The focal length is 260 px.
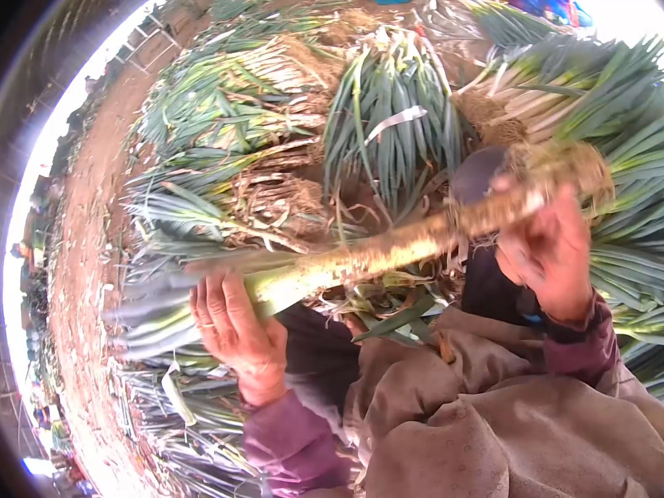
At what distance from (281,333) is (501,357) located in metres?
0.28

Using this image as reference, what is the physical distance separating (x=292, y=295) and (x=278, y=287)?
0.047 ft

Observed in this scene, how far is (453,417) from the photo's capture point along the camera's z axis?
204mm

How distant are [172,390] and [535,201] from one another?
3.430ft

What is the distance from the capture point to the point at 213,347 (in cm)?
21.9

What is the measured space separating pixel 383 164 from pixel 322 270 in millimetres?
700

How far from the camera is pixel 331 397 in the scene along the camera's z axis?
37.3 cm

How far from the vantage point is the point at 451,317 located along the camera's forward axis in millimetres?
401

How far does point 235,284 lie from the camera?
21.3 cm

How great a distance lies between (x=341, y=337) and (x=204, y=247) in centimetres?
64.9

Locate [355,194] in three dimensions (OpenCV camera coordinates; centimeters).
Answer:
(7.5, -18.1, 83.2)

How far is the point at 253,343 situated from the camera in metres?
0.21

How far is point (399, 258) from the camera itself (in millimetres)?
180

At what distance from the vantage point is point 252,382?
24.4 centimetres

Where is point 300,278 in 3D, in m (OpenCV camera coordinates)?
(-0.026, 0.024, 0.203)

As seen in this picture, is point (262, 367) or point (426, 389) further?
point (426, 389)

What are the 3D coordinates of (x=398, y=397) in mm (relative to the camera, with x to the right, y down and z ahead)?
(87, 203, 298)

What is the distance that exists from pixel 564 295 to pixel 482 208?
0.12m

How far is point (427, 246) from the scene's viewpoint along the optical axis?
172 millimetres
